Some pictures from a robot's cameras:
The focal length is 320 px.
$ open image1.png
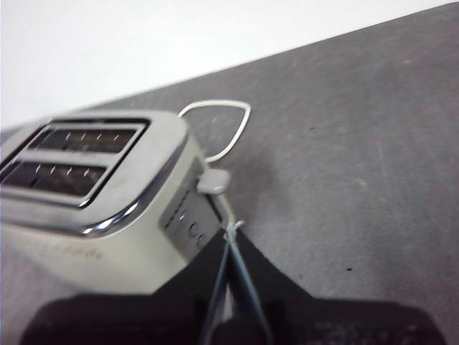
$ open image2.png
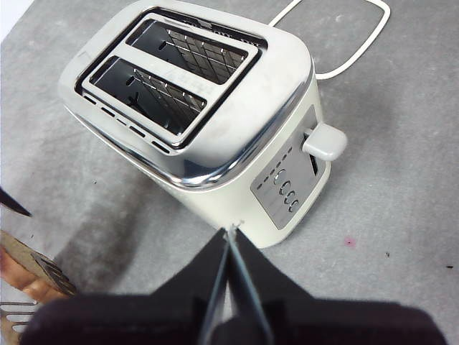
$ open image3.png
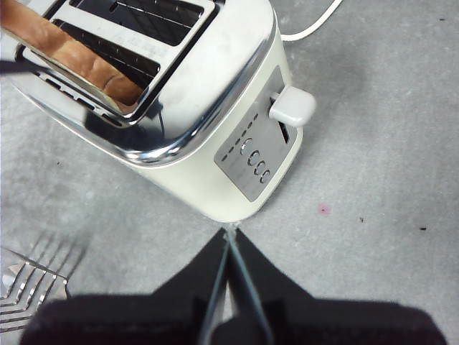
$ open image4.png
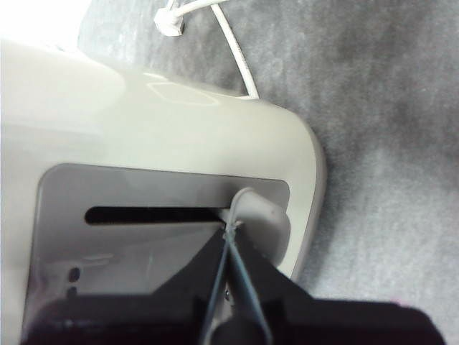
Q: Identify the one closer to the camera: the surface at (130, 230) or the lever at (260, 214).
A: the surface at (130, 230)
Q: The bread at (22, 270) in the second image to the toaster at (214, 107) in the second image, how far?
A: 0.243 m
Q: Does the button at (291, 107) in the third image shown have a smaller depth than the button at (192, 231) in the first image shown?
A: yes
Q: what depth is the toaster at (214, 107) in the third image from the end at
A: 0.243 m
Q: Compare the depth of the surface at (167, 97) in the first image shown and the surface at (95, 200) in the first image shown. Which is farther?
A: the surface at (167, 97) in the first image shown
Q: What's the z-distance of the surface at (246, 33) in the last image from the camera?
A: 0.273 m
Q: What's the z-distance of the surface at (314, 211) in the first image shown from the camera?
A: 0.415 m
